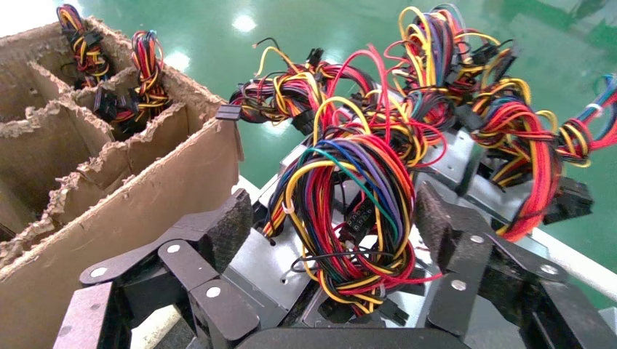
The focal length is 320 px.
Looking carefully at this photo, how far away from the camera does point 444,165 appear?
11.13 inches

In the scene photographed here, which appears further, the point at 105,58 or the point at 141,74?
the point at 105,58

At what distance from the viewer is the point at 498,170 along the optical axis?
0.28m

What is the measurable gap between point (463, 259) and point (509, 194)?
22.0 cm

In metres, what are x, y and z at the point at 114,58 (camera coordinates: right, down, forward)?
(-0.265, -0.162, 0.425)

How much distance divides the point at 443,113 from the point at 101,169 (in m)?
0.33

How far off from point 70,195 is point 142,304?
0.855 ft

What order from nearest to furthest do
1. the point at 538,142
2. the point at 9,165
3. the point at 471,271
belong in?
the point at 471,271 → the point at 538,142 → the point at 9,165

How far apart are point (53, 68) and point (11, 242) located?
26.5 centimetres

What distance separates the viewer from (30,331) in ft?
0.85

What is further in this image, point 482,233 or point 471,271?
point 482,233

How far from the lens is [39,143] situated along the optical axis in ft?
1.17

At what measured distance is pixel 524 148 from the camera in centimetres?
26.1

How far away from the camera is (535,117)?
22.9 cm

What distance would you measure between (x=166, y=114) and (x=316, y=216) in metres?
0.28

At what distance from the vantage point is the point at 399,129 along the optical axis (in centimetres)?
20.7

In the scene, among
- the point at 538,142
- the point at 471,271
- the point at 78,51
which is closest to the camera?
the point at 471,271

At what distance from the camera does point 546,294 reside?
0.280 feet

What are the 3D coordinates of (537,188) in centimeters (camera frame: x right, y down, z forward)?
(16.5, 0.8, 22.9)

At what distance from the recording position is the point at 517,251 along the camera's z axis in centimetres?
10.2

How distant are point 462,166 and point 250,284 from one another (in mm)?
209

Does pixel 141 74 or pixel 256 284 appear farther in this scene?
pixel 141 74

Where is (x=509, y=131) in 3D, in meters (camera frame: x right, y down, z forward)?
(0.152, -0.036, 0.240)
